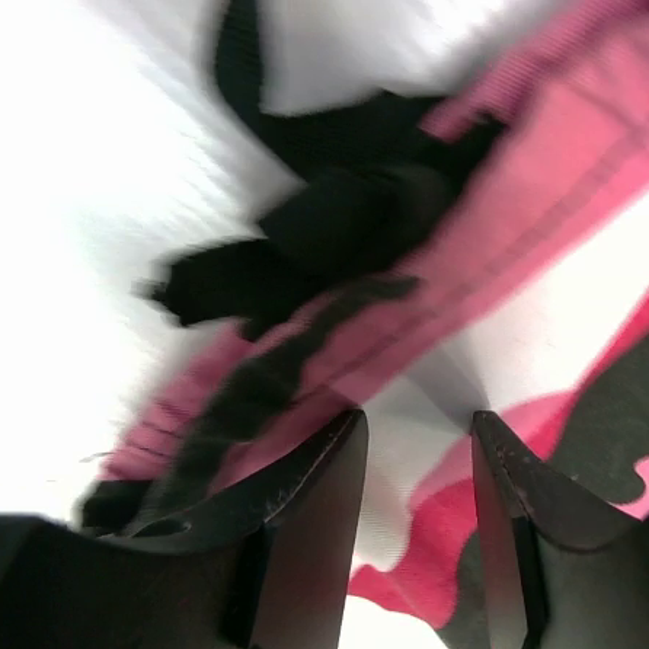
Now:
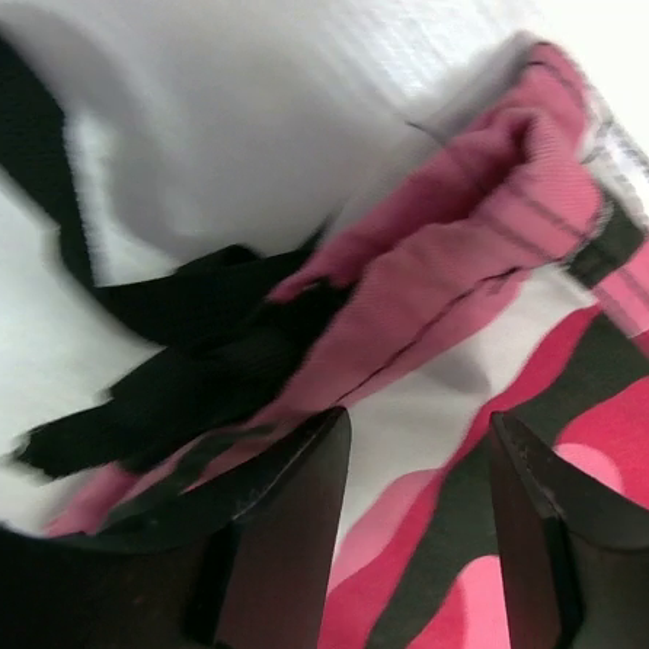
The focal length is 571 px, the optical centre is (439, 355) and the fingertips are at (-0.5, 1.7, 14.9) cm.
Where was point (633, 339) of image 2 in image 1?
out of view
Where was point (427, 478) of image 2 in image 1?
[556, 403]
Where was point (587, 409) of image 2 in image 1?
out of view
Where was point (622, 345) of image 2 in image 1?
out of view
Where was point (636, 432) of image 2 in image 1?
out of view
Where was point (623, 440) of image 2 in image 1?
out of view
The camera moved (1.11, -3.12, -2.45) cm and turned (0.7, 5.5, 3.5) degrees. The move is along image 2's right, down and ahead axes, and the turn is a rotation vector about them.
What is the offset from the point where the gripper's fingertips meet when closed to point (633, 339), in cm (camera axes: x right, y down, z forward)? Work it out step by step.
Same point in image 1: out of view, so can't triangulate
Depth ≈ 15.7 cm
Right of the camera = (x - centre x) * depth / focal length = (633 - 439) * 15.7 / 571 = 5.3 cm
Down from the camera = (y - centre y) * depth / focal length = (339 - 355) * 15.7 / 571 = -0.4 cm
From the fingertips = (right, down, depth) - fingertips = (5.3, -0.4, 15.7) - (-0.5, 1.7, 14.9) = (5.8, -2.1, 0.8) cm
Between the fingers? no
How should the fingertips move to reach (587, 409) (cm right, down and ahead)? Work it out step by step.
Same point in image 1: out of view, so can't triangulate
Depth ≈ 16.9 cm
Right of the camera = (x - centre x) * depth / focal length = (587 - 439) * 16.9 / 571 = 4.4 cm
Down from the camera = (y - centre y) * depth / focal length = (409 - 355) * 16.9 / 571 = 1.6 cm
From the fingertips = (right, down, depth) - fingertips = (4.4, 1.6, 16.9) - (-0.5, 1.7, 14.9) = (4.9, -0.1, 2.0) cm
Between the fingers? maybe
